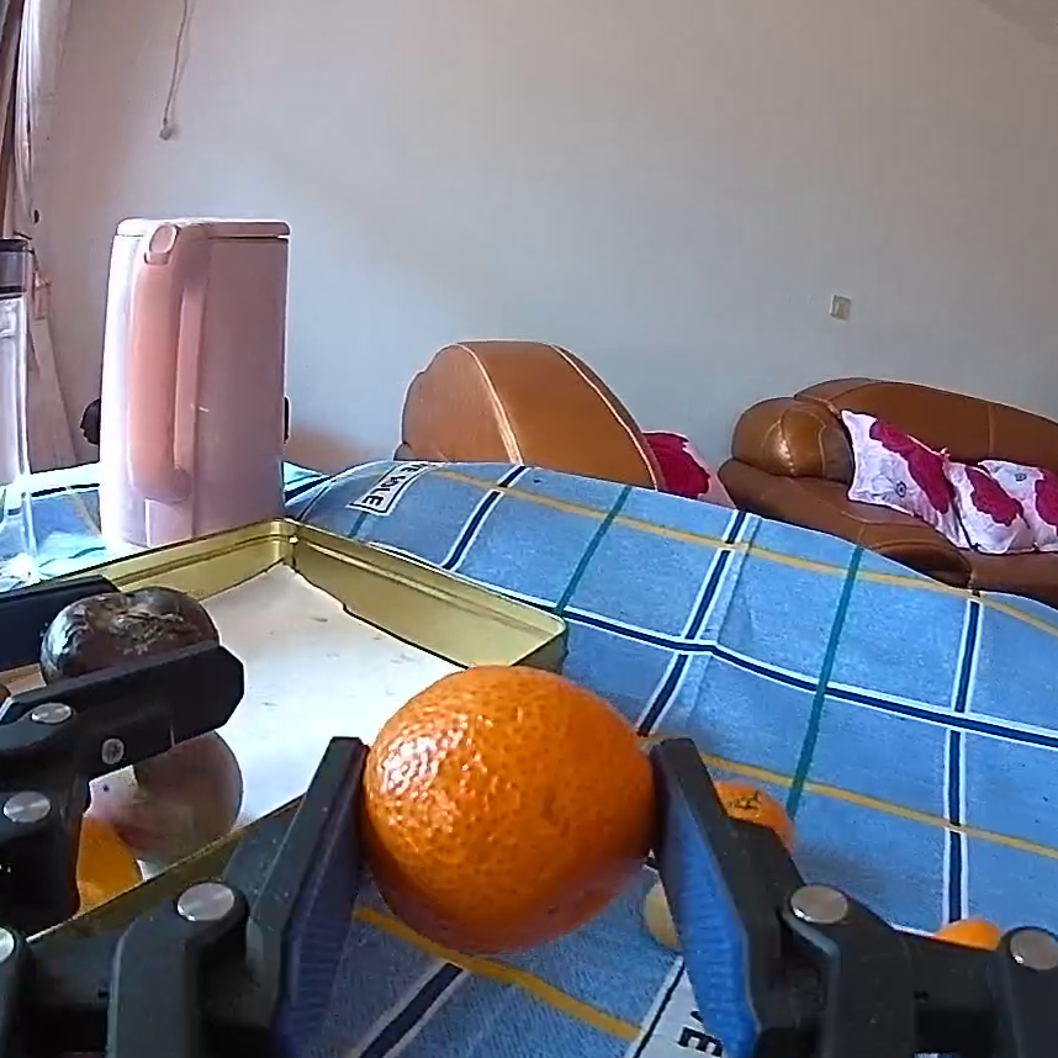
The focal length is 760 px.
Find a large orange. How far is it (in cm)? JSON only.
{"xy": [507, 818], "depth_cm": 9.3}
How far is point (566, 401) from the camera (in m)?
1.405
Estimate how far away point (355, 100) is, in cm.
211.9
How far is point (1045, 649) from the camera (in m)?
0.340
